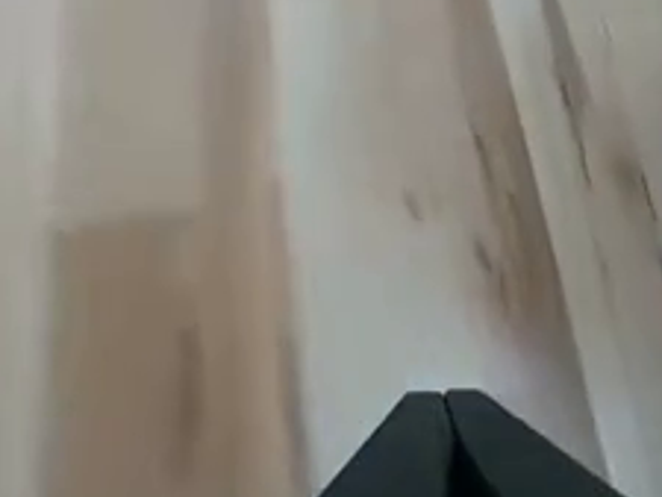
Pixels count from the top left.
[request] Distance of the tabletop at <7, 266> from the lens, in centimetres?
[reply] 17.5
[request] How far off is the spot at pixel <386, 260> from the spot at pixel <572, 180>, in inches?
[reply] 1.4
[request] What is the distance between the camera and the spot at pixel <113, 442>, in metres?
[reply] 0.154
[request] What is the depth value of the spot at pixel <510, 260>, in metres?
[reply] 0.159
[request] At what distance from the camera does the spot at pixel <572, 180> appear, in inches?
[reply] 6.5
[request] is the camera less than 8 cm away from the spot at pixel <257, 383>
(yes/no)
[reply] No
